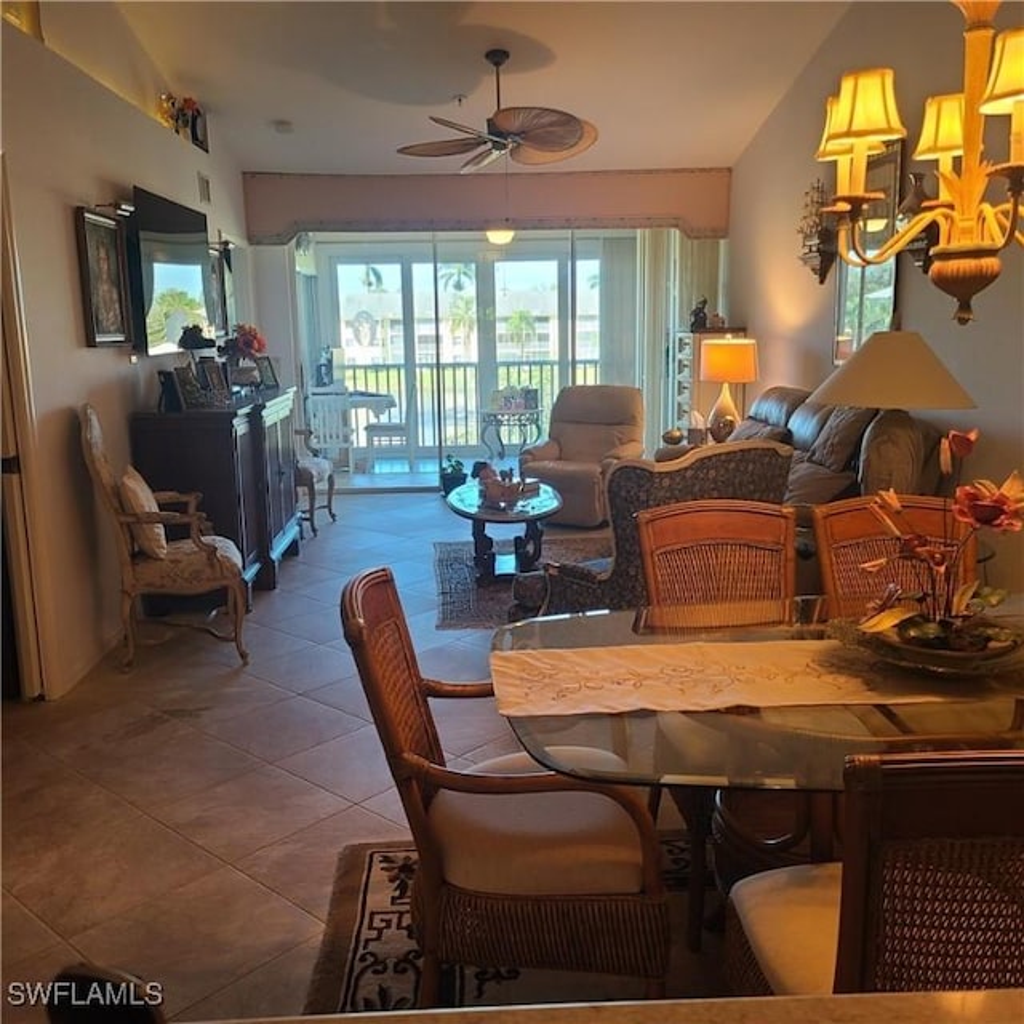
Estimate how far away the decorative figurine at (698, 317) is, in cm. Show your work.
Edges: (699, 299), (698, 332)
Real size ≈ 26.2 cm
Size in pixels = sqrt((699 - 698)^2 + (332 - 299)^2) = 33 px
Focal length ≈ 910 px
Depth = focal length * real size / size in pixels = 910 * 26.2 / 33 = 722.5 cm
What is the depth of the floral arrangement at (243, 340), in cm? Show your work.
Edges: (220, 346), (266, 346)
Real size ≈ 28.9 cm
Size in pixels = 266 - 220 = 46 px
Depth = focal length * real size / size in pixels = 910 * 28.9 / 46 = 571.7 cm
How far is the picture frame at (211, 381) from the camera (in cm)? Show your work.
Edges: (206, 357), (218, 405)
Real size ≈ 27.4 cm
Size in pixels = sqrt((218 - 206)^2 + (405 - 357)^2) = 49 px
Depth = focal length * real size / size in pixels = 910 * 27.4 / 49 = 508.9 cm
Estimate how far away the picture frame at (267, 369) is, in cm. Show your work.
Edges: (263, 355), (271, 387)
Real size ≈ 22.9 cm
Size in pixels = sqrt((271 - 263)^2 + (387 - 355)^2) = 33 px
Depth = focal length * real size / size in pixels = 910 * 22.9 / 33 = 631.5 cm
